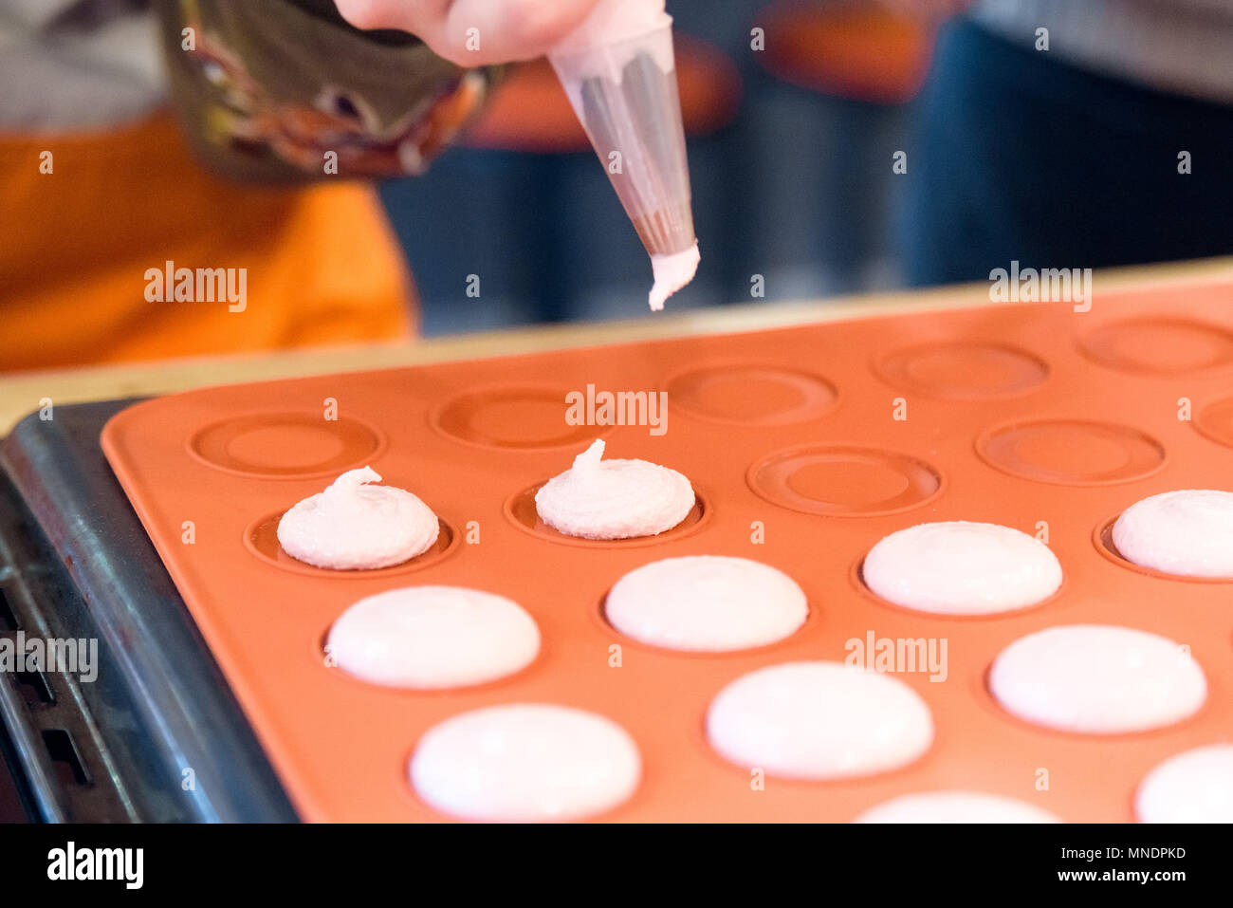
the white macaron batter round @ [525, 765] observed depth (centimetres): 36.4
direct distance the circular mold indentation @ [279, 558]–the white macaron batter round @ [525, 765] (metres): 0.095
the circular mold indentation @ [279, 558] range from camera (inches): 17.0
